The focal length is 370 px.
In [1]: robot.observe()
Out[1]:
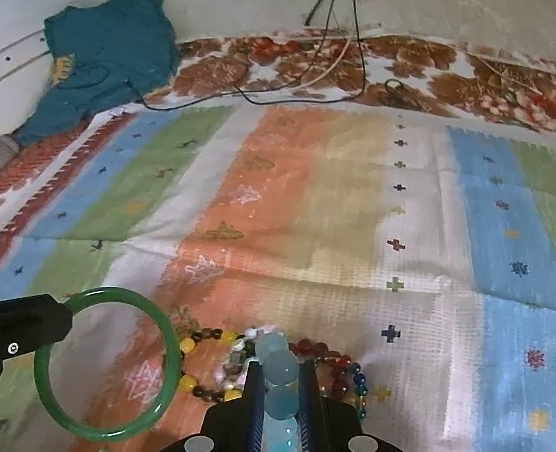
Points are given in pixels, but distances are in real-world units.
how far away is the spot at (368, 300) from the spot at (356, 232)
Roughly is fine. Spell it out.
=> Ninety-four millimetres.
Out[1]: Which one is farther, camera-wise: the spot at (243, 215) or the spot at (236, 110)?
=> The spot at (236, 110).
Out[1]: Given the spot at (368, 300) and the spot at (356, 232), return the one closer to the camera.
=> The spot at (368, 300).
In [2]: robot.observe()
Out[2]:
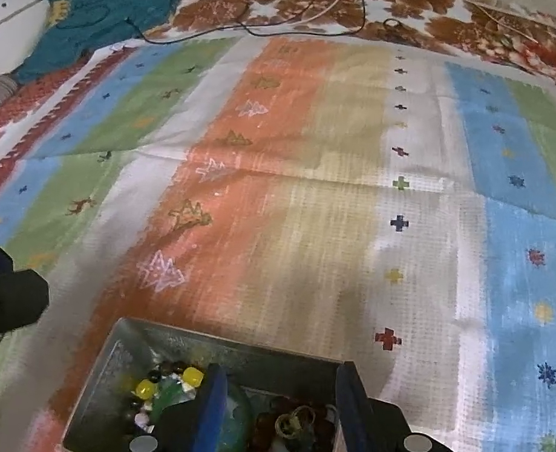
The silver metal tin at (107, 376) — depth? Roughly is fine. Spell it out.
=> One hundred ninety millimetres.
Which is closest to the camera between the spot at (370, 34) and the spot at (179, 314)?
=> The spot at (179, 314).
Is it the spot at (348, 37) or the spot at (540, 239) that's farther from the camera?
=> The spot at (348, 37).
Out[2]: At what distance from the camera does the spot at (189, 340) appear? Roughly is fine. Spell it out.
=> Two hundred four millimetres.
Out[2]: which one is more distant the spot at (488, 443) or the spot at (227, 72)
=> The spot at (227, 72).
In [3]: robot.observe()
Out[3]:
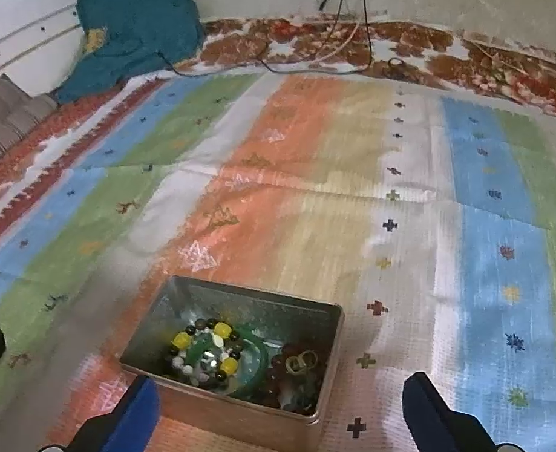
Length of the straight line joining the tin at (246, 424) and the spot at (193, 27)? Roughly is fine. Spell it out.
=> One thousand ninety-eight millimetres.
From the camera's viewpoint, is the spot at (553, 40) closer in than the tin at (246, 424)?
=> No.
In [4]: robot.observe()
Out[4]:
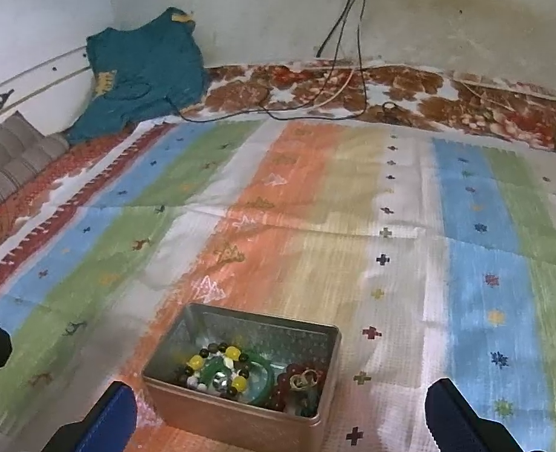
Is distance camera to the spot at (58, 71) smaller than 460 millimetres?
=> No.
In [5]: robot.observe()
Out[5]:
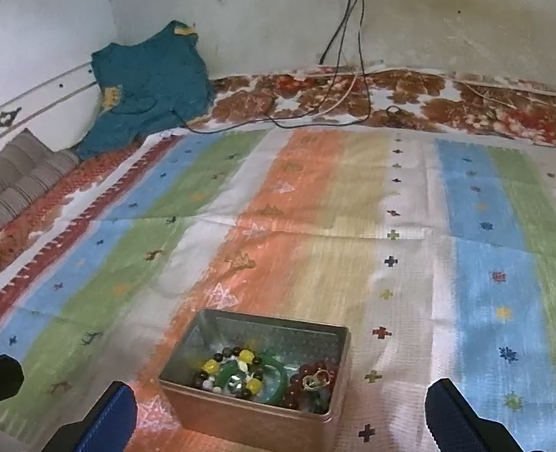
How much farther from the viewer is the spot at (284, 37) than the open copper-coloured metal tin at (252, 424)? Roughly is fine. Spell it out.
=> Eight hundred seventy-three millimetres.
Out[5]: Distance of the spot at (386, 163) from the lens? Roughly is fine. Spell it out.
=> Six hundred seventy-three millimetres.
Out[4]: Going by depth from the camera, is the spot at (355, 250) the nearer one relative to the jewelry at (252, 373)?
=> No.
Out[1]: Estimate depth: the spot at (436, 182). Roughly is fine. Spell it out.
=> Four hundred sixty-two millimetres.
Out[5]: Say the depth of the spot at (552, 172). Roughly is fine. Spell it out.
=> Six hundred thirteen millimetres.
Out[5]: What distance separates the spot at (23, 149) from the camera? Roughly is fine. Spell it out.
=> Eight hundred fifty-four millimetres.
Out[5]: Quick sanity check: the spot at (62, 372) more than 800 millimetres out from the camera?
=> No.
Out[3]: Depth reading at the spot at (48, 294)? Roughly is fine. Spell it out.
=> Three hundred fifty-three millimetres.
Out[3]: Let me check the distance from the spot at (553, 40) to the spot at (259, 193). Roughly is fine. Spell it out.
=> One thousand five millimetres.
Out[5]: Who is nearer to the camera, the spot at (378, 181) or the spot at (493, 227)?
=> The spot at (493, 227).
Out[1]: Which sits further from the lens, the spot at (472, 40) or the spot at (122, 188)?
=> The spot at (472, 40).
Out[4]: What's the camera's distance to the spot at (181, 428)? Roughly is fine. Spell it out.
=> Two hundred seventy-eight millimetres.
